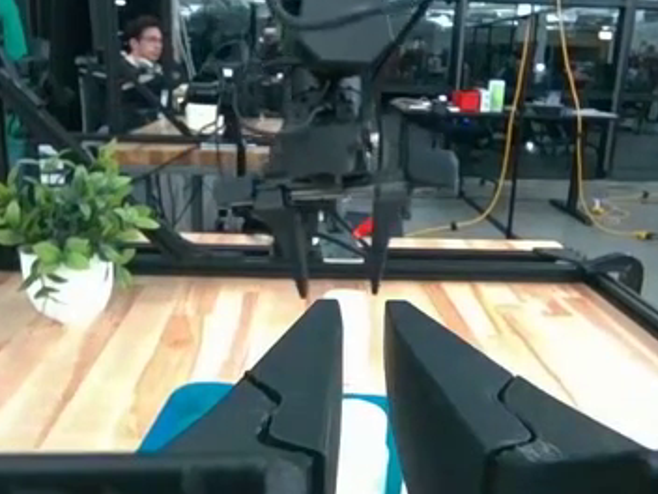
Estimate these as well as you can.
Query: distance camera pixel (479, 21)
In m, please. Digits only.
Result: 4.166
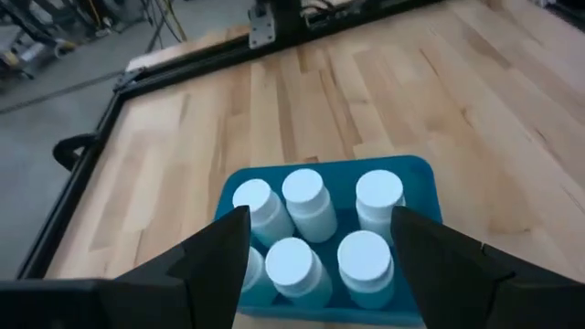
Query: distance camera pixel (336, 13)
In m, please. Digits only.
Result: 0.599
